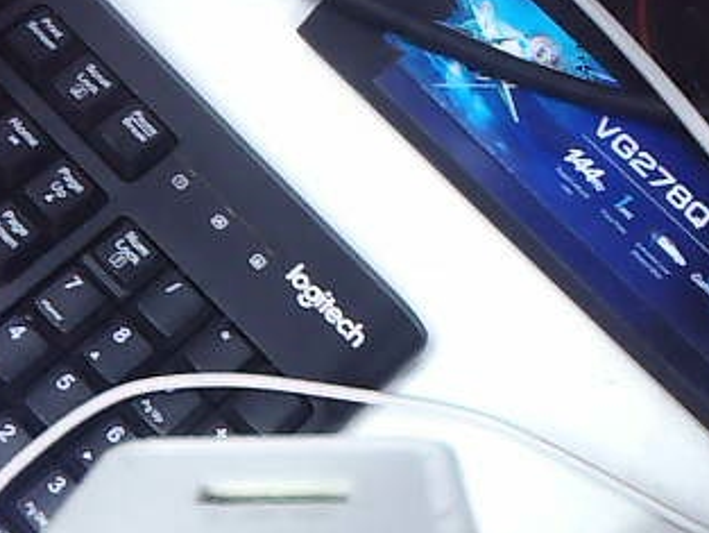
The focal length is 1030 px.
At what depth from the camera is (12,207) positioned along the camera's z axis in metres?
0.29

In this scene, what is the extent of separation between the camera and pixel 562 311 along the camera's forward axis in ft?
1.04

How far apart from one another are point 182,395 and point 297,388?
0.03m

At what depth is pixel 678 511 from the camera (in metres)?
0.30

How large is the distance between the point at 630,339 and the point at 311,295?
0.10 m

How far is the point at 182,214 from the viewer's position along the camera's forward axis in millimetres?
295

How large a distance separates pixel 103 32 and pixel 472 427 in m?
0.16

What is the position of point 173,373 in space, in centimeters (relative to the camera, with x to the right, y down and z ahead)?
(-4.9, 2.9, 28.0)

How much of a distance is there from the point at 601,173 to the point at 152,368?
0.495 feet

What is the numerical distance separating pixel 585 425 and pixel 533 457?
1.9 cm

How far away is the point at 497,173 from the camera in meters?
0.32

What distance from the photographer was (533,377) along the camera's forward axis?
310mm

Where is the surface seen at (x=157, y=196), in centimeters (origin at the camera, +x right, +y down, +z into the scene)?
(-5.6, -2.0, 29.5)

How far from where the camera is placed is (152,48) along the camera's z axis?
1.027 feet

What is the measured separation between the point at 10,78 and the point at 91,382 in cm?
9.1

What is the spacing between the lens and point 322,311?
0.957ft

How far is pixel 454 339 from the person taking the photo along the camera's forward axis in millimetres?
311

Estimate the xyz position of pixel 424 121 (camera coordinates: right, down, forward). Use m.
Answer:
(0.022, -0.045, 0.325)
